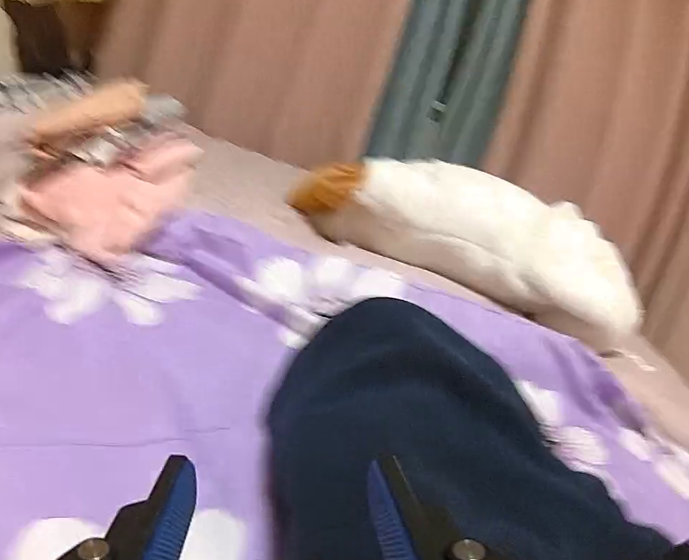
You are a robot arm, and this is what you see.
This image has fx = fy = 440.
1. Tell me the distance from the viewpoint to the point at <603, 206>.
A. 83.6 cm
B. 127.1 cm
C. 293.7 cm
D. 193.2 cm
B.
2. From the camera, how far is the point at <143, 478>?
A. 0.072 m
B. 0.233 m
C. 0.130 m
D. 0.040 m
B.
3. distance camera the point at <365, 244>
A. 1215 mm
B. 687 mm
B.
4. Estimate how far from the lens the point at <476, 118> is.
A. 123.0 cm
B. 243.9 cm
A.
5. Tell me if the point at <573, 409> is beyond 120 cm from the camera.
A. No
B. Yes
A.
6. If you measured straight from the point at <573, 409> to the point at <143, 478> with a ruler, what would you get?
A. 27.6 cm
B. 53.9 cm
B.
